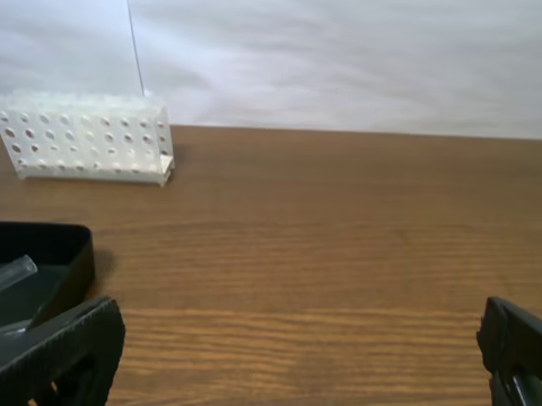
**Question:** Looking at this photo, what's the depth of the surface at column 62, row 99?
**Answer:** 444mm

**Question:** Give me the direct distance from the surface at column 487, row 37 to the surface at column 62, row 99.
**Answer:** 580mm

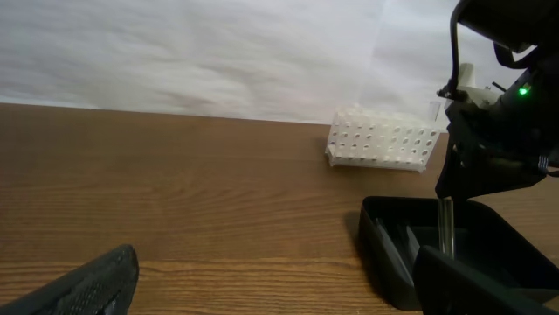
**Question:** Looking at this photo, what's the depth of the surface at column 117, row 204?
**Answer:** 356mm

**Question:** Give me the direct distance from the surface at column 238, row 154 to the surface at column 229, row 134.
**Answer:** 79mm

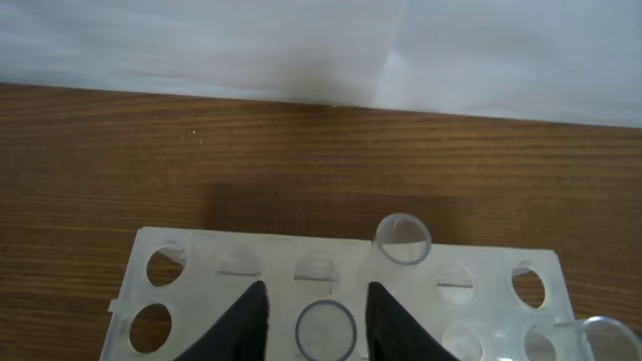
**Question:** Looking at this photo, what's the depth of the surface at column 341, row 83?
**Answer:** 258mm

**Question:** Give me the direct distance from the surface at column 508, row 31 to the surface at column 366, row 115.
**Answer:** 115mm

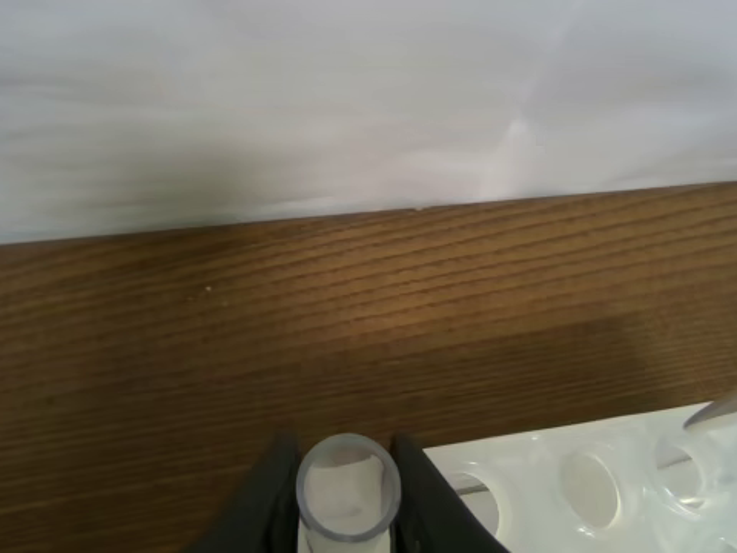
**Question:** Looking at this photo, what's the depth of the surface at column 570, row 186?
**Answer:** 288mm

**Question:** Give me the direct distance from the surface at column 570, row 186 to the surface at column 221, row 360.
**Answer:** 212mm

